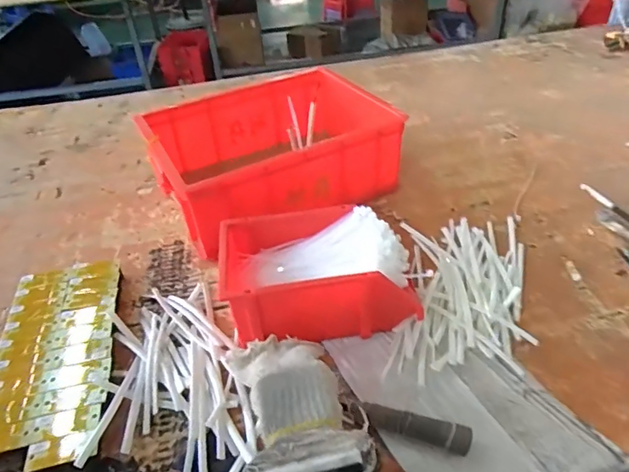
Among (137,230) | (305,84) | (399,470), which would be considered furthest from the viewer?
(305,84)

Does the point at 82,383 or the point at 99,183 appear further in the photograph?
the point at 99,183

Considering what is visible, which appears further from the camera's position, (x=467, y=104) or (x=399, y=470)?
(x=467, y=104)

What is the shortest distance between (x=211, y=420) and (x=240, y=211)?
333 mm

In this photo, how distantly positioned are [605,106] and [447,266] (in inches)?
30.12

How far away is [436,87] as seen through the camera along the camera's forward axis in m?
1.289

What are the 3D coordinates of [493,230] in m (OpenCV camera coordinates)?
(0.295, -0.009, 0.790)

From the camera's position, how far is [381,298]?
0.579 metres

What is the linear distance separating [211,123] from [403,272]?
1.760 feet

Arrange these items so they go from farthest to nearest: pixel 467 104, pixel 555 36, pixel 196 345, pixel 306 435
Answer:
1. pixel 555 36
2. pixel 467 104
3. pixel 196 345
4. pixel 306 435

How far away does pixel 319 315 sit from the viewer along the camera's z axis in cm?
59.8

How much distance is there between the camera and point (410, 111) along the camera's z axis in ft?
3.818

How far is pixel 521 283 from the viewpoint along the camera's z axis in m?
0.687

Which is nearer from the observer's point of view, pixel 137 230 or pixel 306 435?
pixel 306 435

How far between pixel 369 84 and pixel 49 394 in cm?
106.2

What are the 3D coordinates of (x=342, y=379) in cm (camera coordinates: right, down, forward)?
(3.4, 17.6, 58.4)

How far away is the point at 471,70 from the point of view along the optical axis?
1376 mm

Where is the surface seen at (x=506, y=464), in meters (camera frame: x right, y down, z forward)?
(0.197, 0.236, 0.492)

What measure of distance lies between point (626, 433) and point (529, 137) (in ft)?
2.273

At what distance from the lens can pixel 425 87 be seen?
129.2 centimetres

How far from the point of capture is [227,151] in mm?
1010

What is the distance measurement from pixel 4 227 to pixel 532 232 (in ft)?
3.050

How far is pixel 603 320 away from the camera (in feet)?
2.089
